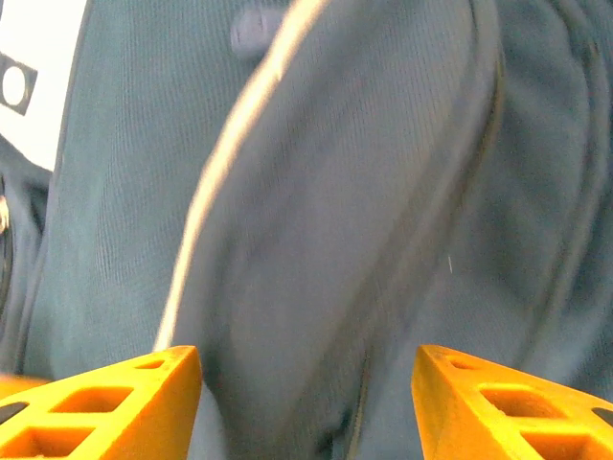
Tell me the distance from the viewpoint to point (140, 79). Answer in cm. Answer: 13.4 cm
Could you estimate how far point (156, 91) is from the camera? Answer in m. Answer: 0.133 m
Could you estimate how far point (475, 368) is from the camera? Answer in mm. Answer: 78 mm
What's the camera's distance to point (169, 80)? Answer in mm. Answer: 131 mm
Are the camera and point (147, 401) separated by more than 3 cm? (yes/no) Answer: yes
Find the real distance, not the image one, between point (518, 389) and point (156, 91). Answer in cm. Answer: 13.7 cm
